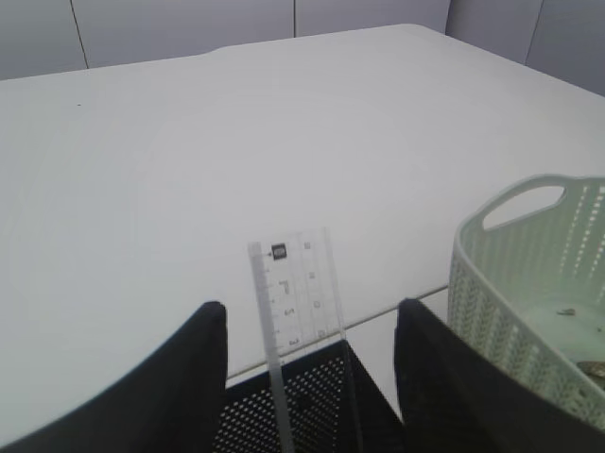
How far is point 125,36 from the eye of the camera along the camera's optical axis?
81.9 centimetres

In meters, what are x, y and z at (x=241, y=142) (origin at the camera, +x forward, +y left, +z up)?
(0.522, 0.069, 0.077)

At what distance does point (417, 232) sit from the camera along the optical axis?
1.298 ft

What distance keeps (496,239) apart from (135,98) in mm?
506

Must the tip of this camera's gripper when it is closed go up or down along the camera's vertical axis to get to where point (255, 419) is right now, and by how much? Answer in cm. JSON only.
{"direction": "down", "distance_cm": 3.8}

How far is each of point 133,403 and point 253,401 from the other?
0.088 meters

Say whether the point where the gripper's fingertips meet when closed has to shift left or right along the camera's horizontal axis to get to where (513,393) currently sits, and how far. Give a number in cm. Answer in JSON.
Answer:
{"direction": "right", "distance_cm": 3.2}

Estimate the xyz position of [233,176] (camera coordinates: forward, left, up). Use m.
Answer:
(0.463, 0.070, 0.034)

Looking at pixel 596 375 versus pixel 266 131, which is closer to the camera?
pixel 596 375

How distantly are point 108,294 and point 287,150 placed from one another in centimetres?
24.9

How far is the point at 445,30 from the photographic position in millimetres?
1139

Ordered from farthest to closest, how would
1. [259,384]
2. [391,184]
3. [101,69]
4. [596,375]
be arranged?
[101,69], [391,184], [596,375], [259,384]

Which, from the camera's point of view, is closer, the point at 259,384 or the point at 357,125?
the point at 259,384

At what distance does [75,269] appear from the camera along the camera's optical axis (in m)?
0.352

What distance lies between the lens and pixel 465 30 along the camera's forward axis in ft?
3.592

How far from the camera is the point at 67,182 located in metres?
0.449

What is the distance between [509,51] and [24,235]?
3.302 feet

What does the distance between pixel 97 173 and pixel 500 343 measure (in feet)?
1.301

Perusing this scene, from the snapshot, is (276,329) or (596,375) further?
(596,375)

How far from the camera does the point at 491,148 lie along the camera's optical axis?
20.46 inches

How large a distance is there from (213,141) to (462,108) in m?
0.326

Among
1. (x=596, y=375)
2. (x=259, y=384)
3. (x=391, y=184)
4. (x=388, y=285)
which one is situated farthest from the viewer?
(x=391, y=184)

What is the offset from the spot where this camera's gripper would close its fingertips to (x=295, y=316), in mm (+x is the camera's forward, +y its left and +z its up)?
(40, 5, -5)

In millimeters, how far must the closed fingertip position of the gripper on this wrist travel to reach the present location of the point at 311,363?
51

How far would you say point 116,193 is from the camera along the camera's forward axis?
0.435 m

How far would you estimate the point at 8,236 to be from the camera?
383 millimetres

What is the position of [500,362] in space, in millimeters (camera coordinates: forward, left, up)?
(224, -94, -72)
